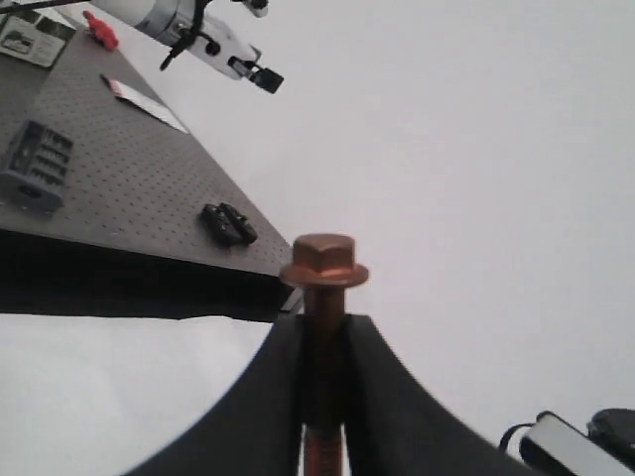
Compute the depth difference, point column 102, row 300 minus the copper bolt at column 324, row 266. Measure in centimeters.
Answer: 49.5
Is it the case that point column 32, row 39 lies farther from the camera than point column 44, row 182?
Answer: yes
Depth-wise, which is further back, point column 60, row 395 or point column 478, row 50?
Answer: point column 478, row 50
